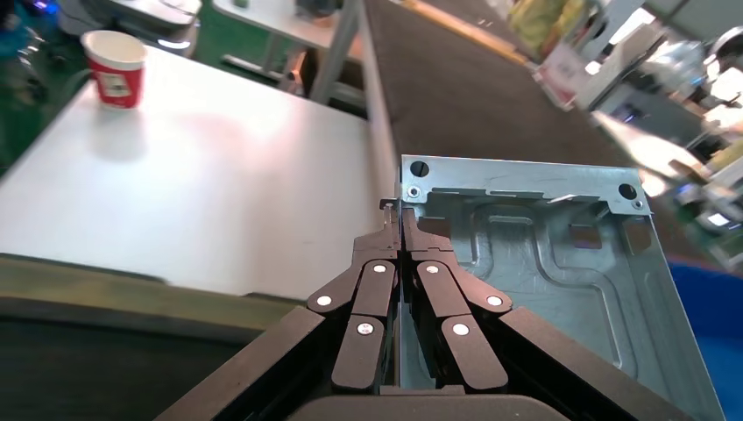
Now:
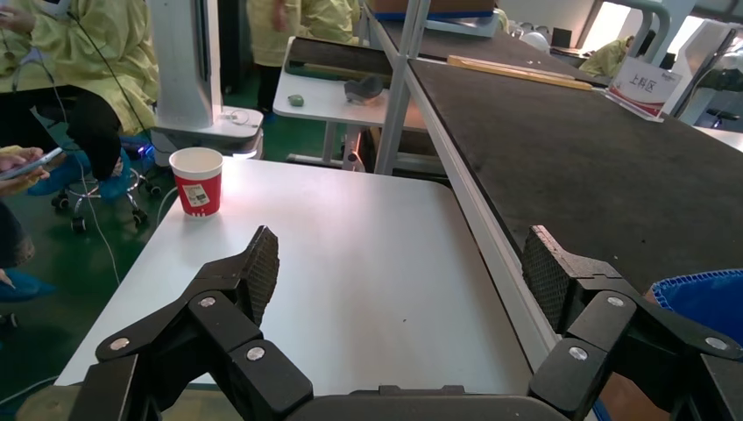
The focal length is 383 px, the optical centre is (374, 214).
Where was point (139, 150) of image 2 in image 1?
[39, 5]
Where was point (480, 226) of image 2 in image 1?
[384, 174]
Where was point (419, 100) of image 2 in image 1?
[364, 36]
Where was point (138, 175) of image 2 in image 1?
[36, 37]
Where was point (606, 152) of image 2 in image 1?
[512, 128]
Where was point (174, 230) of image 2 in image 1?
[84, 117]
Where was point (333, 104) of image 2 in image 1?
[280, 14]
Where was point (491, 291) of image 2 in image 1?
hidden
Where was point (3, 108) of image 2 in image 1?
out of view
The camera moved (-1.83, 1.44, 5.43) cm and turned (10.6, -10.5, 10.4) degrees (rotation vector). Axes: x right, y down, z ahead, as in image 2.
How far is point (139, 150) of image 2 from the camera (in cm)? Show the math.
Same point in image 1: (39, 5)
Lens distortion: small
With the camera's turn undone = (39, 5) rotated by (-10.6, 10.5, -10.4) degrees = (142, 154)
Disparity in y = 154 - 150 = 4 px, too small to triangulate
Estimated depth ≈ 204.0 cm
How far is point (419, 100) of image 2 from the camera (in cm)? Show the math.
Same point in image 1: (364, 36)
Lens distortion: small
With the camera's turn undone = (364, 36) rotated by (-10.6, 10.5, -10.4) degrees = (409, 114)
Disparity in y = 114 - 100 = 14 px
Pixels from centre = 114 - 214 = -100 px
Depth = (focal length × move down - pixels from centre × move ahead) / disparity = (383 × 1.44 - (-100) × 5.43) / 14 = (551.52 - (-543)) / 14 = 1094.52 / 14 = 78.2 cm
